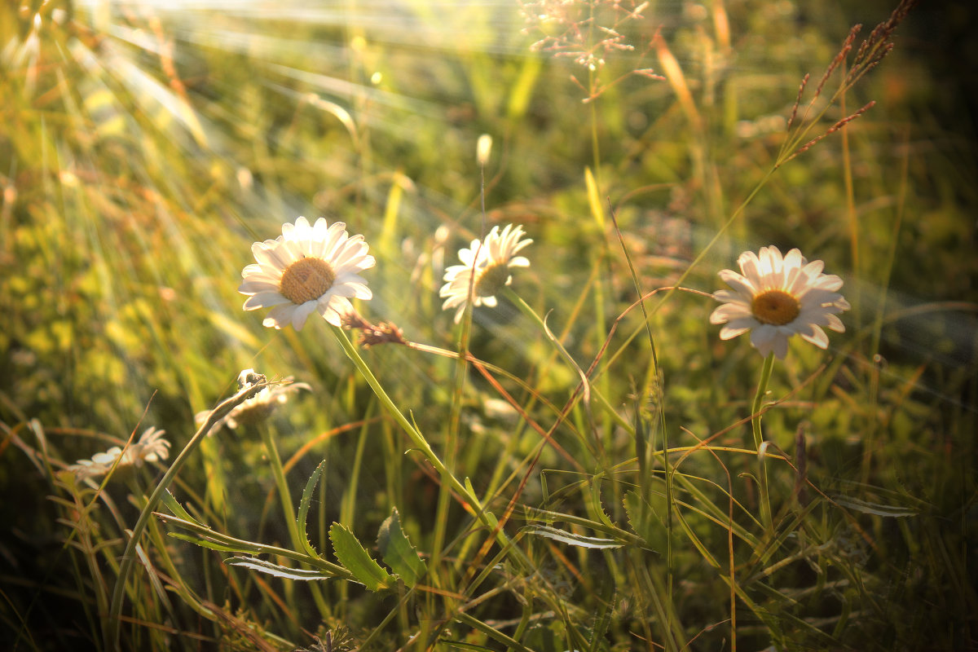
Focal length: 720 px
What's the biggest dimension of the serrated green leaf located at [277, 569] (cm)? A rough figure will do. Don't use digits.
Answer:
four centimetres
